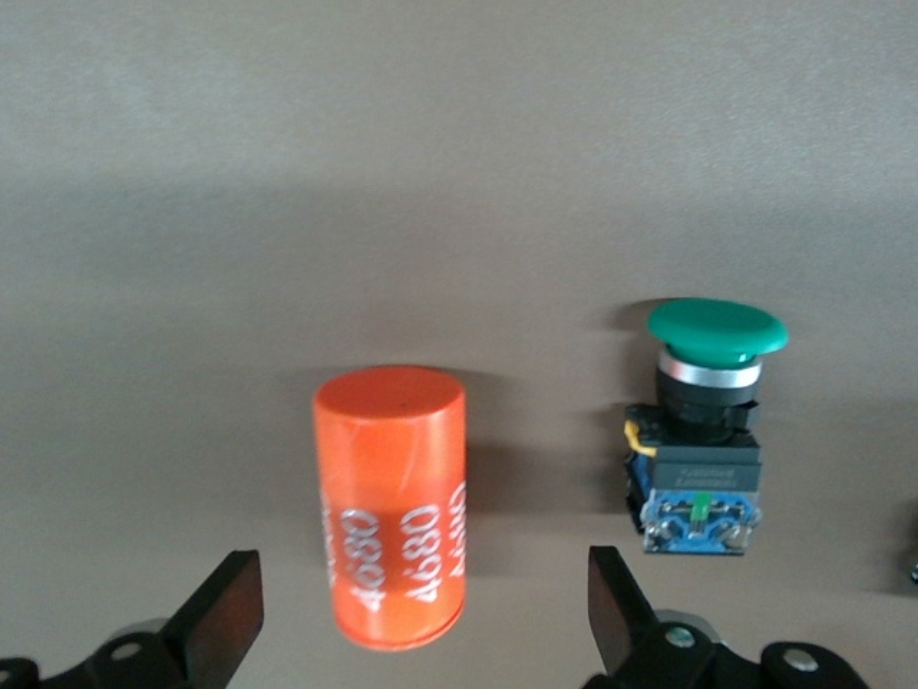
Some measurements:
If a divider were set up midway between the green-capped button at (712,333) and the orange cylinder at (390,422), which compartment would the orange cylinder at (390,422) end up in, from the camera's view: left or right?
left

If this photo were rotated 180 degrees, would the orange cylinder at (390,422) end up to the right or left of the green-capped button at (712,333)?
right

